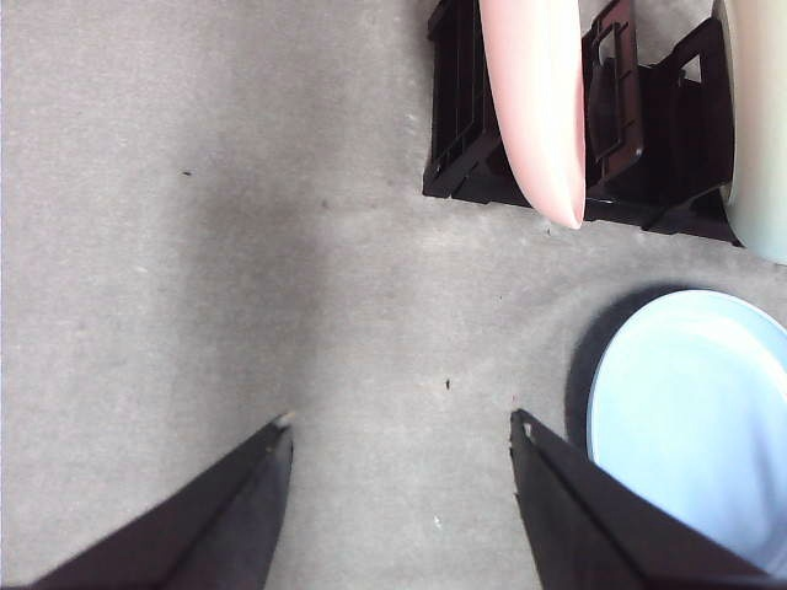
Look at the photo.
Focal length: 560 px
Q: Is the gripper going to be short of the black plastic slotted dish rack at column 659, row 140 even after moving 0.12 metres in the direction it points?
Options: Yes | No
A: Yes
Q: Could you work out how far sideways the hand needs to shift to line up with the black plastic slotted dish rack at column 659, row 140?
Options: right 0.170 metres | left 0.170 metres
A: right 0.170 metres
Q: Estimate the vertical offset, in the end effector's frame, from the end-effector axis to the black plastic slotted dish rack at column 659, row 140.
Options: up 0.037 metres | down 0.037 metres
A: up 0.037 metres
